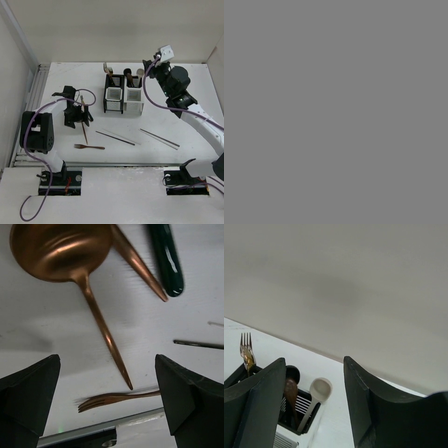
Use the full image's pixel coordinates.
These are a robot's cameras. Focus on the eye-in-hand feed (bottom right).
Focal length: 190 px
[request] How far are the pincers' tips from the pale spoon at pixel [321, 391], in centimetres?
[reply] 24.9 cm
